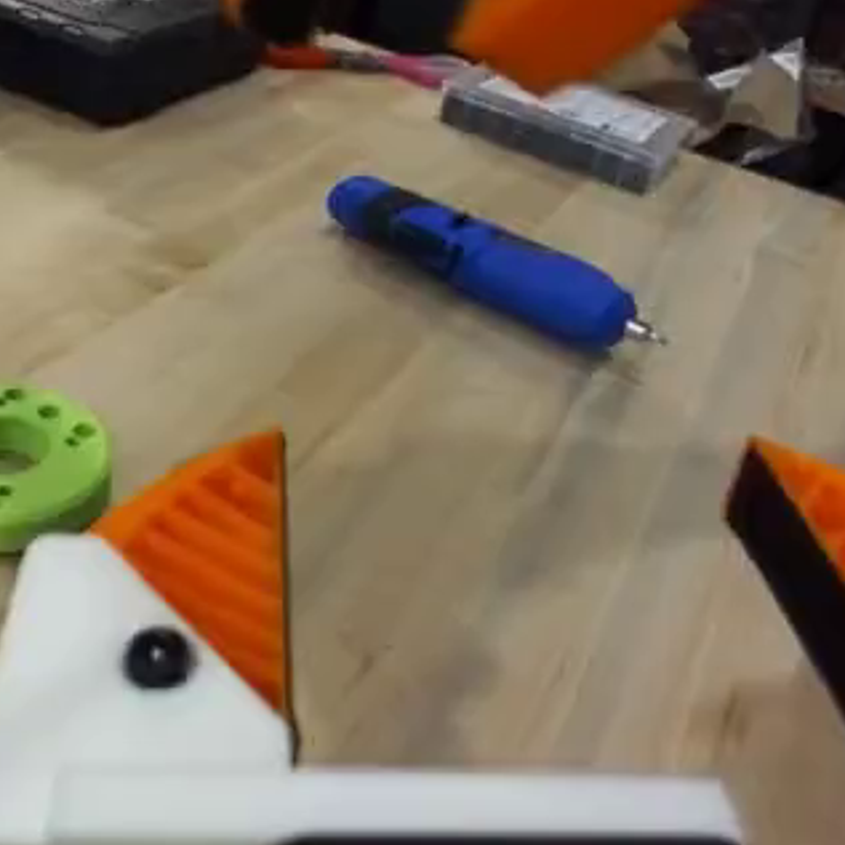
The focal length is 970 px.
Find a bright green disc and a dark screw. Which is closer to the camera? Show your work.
Bright green disc: pixel (1, 449), depth ≈ 41.3 cm
Dark screw: pixel (161, 659), depth ≈ 14.6 cm
Comparison: 14.6 < 41.3
Closer: dark screw
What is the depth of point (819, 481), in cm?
16.0
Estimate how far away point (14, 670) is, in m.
0.145
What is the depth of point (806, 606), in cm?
15.7
